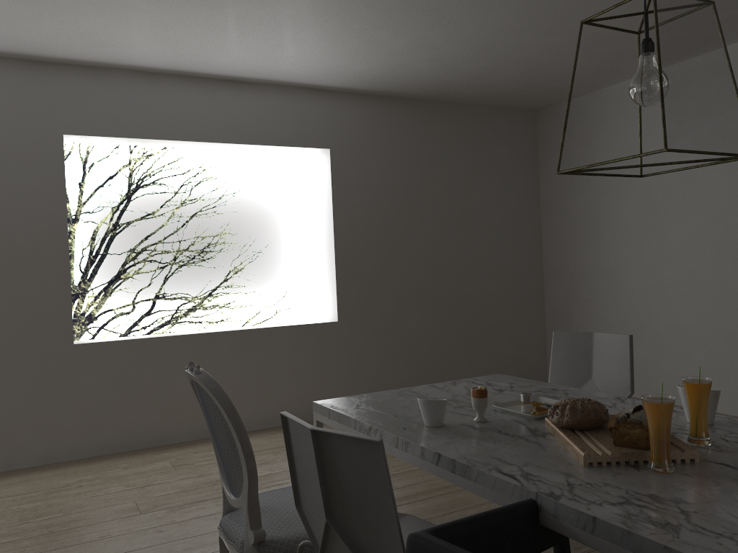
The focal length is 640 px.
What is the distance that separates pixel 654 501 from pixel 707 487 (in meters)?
0.15

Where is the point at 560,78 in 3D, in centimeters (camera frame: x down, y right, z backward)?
(-143, 139, -463)

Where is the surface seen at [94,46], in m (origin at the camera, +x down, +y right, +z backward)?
(-1.29, -1.54, -3.57)

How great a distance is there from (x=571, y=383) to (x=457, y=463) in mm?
1410

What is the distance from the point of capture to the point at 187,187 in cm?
457

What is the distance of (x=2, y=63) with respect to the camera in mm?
3678

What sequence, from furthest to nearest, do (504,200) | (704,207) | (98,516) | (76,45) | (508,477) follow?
(504,200) → (704,207) → (76,45) → (98,516) → (508,477)

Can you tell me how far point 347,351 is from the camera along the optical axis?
15.4 ft

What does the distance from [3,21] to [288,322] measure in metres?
2.67

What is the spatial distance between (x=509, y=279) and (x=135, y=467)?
3.28 metres

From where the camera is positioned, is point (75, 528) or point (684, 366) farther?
point (684, 366)

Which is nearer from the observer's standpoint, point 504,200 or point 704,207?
point 704,207

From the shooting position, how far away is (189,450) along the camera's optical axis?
12.8ft

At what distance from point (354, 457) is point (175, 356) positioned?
3.13 meters

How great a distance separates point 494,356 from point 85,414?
313 cm

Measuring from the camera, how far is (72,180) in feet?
13.8

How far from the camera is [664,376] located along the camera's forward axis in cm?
459

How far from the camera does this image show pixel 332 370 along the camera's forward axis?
15.2ft

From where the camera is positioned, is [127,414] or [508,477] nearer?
[508,477]

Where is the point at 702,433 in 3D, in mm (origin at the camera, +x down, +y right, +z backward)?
(385, 819, -1570)

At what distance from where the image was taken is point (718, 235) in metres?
4.18

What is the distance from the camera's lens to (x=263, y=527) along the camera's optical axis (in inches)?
66.8

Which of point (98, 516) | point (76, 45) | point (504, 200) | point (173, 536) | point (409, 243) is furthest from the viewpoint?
point (504, 200)
